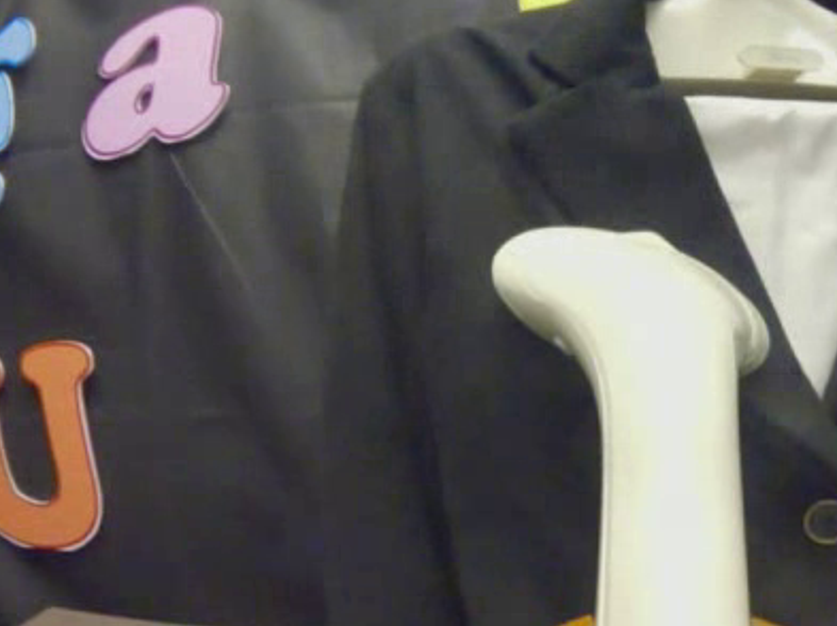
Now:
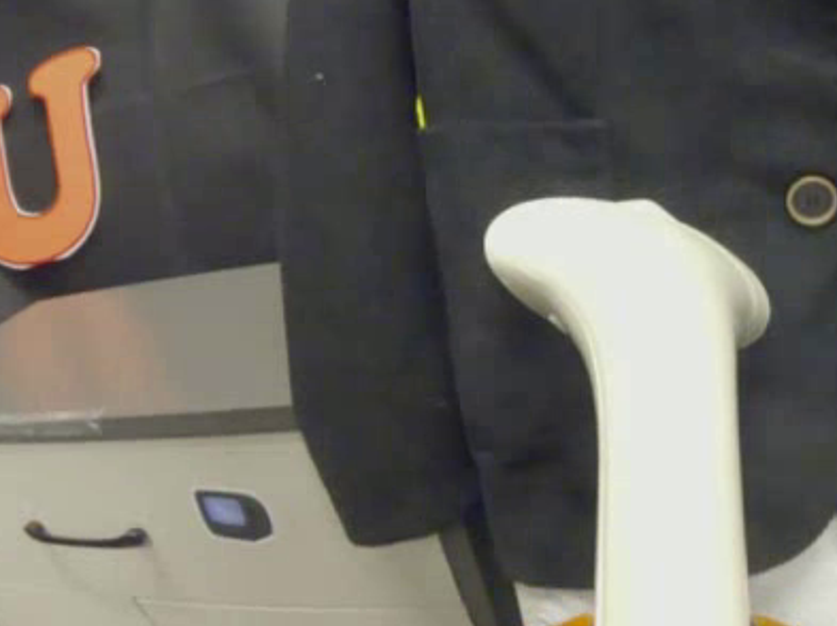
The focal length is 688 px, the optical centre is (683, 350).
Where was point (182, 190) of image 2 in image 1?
[187, 517]
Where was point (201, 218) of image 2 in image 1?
[209, 545]
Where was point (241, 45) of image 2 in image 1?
[238, 376]
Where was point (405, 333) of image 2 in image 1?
out of view
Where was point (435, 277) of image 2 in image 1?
out of view
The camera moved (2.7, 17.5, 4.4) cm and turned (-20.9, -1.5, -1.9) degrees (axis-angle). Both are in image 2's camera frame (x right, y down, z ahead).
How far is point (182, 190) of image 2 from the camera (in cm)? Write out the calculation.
Match in image 1: (187, 517)
Lens distortion: too large to triangulate
Estimated depth ≈ 61.0 cm
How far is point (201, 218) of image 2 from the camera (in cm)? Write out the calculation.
Match in image 1: (209, 545)
Lens distortion: too large to triangulate
Estimated depth ≈ 63.3 cm
